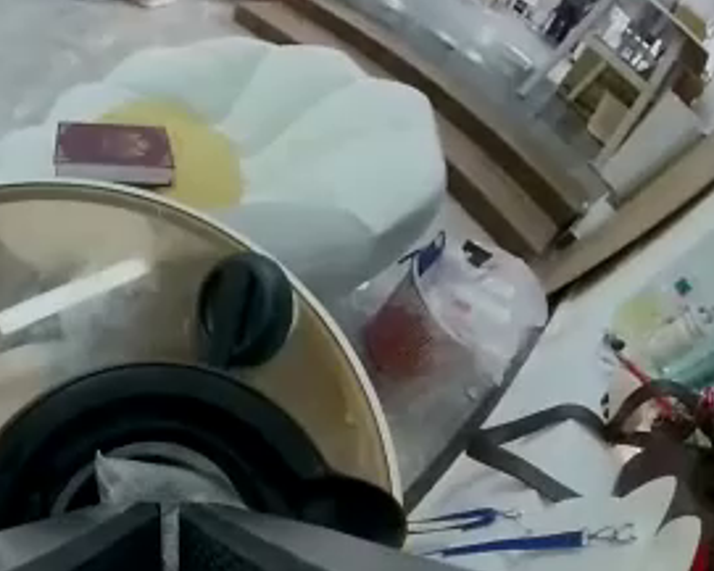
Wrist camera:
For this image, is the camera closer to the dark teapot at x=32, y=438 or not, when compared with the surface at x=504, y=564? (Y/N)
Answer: Y
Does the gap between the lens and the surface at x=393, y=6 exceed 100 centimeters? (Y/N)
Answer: Y
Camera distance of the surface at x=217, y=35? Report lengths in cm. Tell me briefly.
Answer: The depth is 169.0 centimeters.
